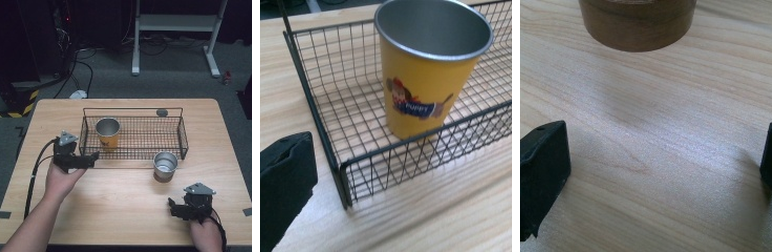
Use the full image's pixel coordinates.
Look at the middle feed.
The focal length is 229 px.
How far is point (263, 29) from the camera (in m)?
0.323
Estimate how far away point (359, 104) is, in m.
0.258
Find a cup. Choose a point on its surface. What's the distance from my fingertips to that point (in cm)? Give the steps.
Where the fingertips would meet: pixel (423, 141), depth ~ 11.4 cm
Cup: pixel (423, 83), depth ~ 15.8 cm
Ahead = object depth - fingertip depth = 15.8 - 11.4 = 4.4 cm
Right of the fingertips ~ 0.4 cm
Down from the fingertips ~ -3.7 cm
Distance = sqrt(ahead**2 + right**2 + down**2) = sqrt(4.4**2 + 0.4**2 + (-3.7)**2) = 5.8 cm
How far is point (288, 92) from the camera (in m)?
0.258
